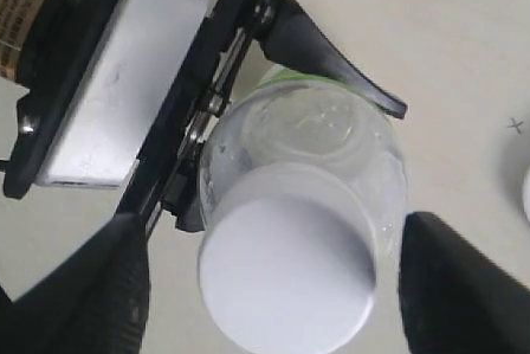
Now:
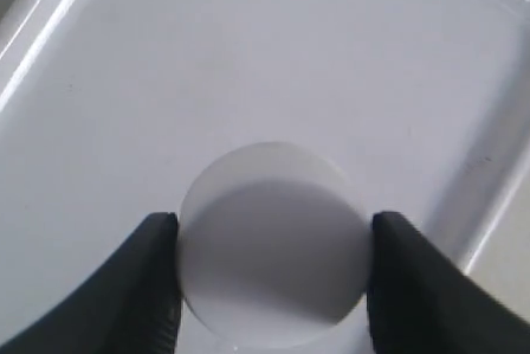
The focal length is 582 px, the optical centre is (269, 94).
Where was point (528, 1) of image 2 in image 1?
out of view
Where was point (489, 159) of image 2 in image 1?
out of view
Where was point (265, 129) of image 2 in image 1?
out of view
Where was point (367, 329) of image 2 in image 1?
on the gripper
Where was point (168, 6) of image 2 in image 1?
out of view
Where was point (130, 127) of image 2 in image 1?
out of view
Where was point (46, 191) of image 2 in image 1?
out of view
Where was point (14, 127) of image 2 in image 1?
out of view
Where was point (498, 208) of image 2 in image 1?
out of view
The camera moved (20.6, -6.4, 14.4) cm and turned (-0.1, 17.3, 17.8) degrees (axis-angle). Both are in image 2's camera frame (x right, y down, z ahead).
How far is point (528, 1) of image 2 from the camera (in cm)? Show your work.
In image 1: out of view, so can't triangulate
Estimated depth ≈ 23.8 cm
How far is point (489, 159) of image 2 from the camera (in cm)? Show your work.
In image 1: out of view, so can't triangulate
Estimated depth ≈ 23.4 cm
